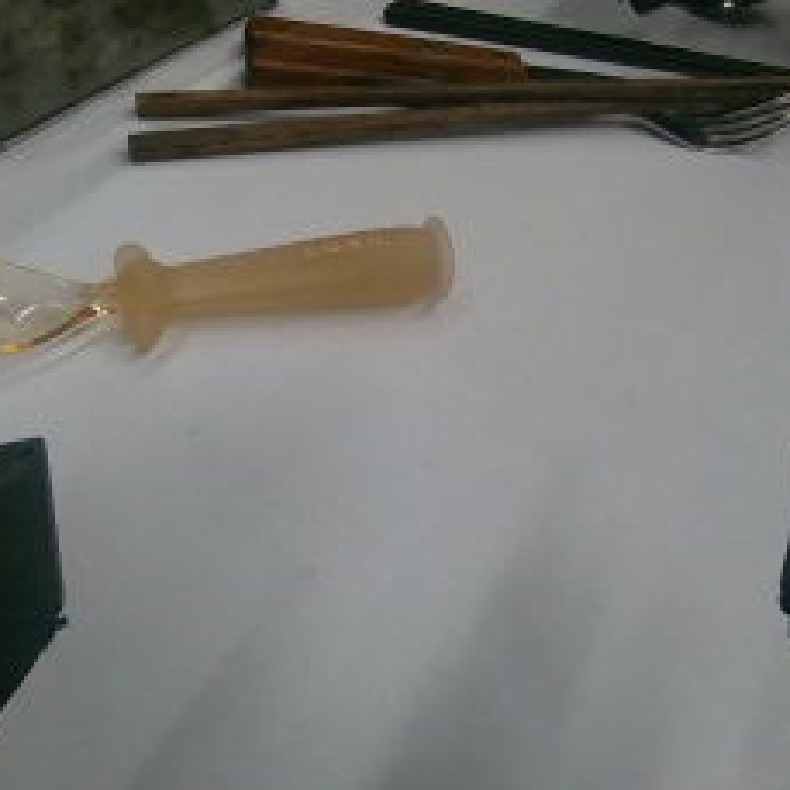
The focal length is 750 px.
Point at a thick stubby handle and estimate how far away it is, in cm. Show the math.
Position in the image: (374, 267)
Opposite edges: (119, 299), (453, 269)
Size in pixels = sqrt((453 - 119)^2 + (299 - 269)^2) = 335 px
True size ≈ 8.2 cm
Distance = focal length * true size / size in pixels = 750 * 8.2 / 335 = 18.4 cm
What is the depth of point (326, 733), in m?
0.13
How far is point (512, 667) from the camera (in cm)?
14.0
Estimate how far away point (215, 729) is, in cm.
12.6
